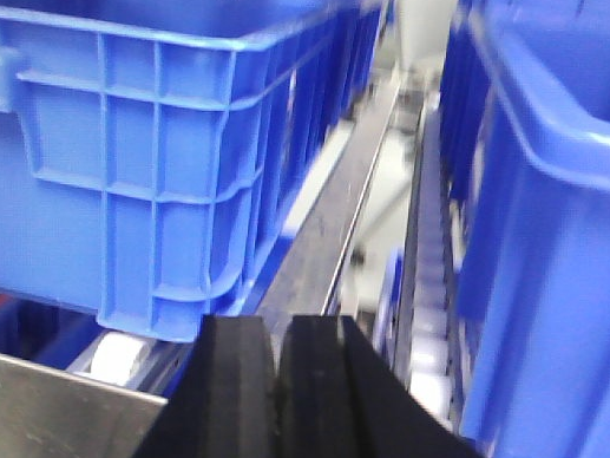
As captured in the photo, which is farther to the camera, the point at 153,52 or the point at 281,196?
the point at 281,196

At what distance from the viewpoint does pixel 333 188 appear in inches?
19.39

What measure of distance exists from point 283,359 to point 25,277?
0.26m

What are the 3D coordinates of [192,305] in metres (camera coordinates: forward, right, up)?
(0.299, -0.058, -0.039)

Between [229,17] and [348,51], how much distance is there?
0.15 meters

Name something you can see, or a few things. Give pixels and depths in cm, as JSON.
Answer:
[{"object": "rail", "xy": [5, 409], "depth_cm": 26.0}]

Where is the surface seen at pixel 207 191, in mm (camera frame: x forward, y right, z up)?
(276, -47, 18)

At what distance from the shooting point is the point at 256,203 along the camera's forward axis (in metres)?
0.34

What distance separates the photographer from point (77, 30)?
24.3 centimetres

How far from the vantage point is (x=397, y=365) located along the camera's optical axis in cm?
36.4

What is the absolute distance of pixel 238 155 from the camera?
0.968ft

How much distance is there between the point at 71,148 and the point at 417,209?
1.164 ft

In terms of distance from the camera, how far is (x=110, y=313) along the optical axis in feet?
1.00

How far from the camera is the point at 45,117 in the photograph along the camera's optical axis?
0.27 m

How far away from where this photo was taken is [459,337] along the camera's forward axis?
0.36 meters

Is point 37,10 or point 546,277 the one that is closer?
point 546,277

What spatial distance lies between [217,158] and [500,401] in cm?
15.7
